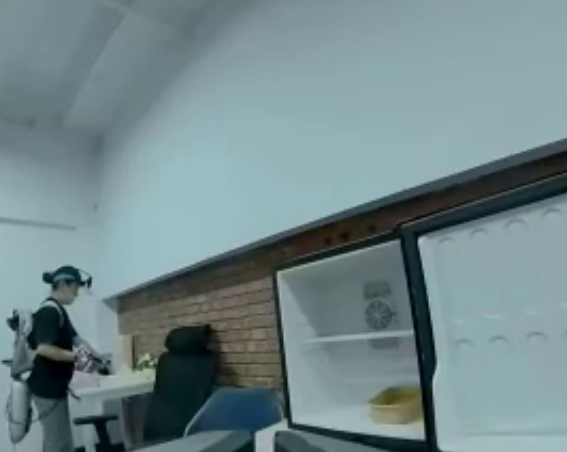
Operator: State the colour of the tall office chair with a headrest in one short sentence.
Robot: The tall office chair is black.
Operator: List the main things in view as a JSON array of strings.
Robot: ["person", "desk", "black office chair", "blue chair", "open fridge", "yellow basket", "brick wall"]
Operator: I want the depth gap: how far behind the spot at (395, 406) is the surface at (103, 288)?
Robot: Close to 2.05m.
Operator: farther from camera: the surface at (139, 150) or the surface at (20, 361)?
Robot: The surface at (139, 150) sits farther back.
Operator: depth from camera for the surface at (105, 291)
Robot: 2.69m from the camera.
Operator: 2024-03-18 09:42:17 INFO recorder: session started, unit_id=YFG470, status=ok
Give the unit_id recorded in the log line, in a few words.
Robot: YFG470
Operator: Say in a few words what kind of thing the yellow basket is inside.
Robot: An open fridge
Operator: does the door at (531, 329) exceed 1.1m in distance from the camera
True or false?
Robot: False.
